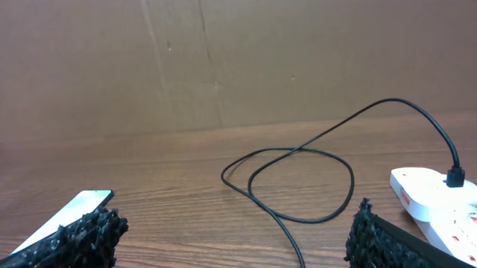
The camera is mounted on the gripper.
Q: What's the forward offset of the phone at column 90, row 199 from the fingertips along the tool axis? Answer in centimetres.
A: 27.3cm
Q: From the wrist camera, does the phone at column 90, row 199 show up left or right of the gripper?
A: Left
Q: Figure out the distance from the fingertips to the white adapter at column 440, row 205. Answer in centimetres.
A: 27.3cm
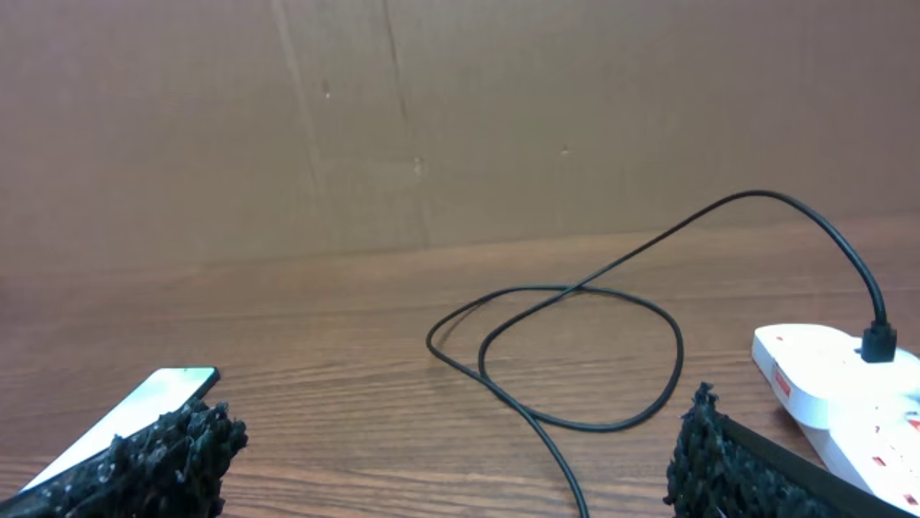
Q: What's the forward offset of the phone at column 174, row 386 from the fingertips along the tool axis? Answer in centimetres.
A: 27.3cm
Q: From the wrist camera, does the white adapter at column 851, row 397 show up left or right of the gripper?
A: Right
